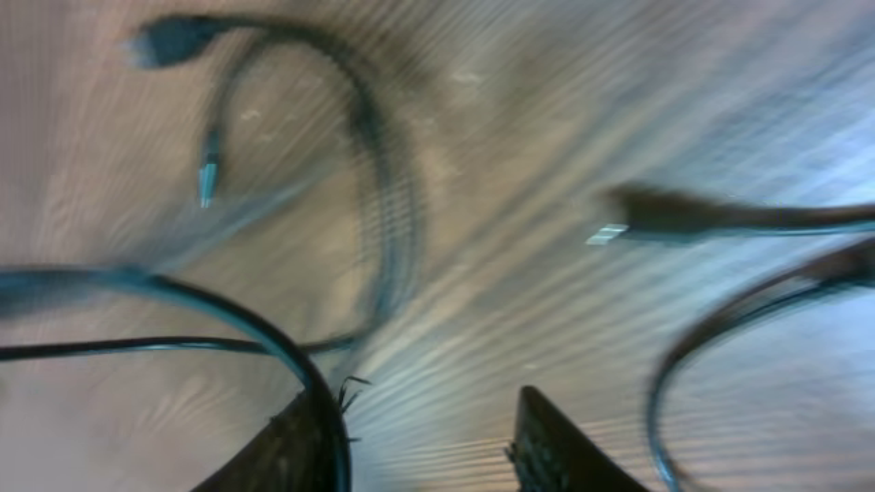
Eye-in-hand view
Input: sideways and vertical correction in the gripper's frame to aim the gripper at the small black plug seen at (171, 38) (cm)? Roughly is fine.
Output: left: 11 / up: 7
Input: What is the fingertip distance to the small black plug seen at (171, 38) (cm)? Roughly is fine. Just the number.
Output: 18
